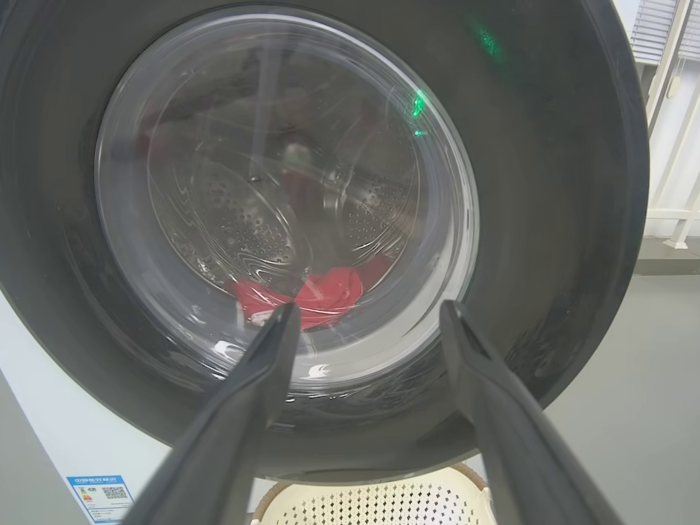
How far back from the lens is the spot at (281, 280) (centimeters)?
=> The camera is separated from the spot at (281, 280) by 39.1 centimeters.
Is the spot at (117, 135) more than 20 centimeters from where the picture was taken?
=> yes
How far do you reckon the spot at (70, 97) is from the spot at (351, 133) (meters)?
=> The distance from the spot at (70, 97) to the spot at (351, 133) is 0.208 meters.
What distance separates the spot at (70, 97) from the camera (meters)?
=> Along the camera's viewing axis, the spot at (70, 97) is 0.244 meters out.
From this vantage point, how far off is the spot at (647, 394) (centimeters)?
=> The spot at (647, 394) is at a depth of 71.3 centimeters.
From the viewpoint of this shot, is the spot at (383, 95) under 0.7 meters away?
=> yes
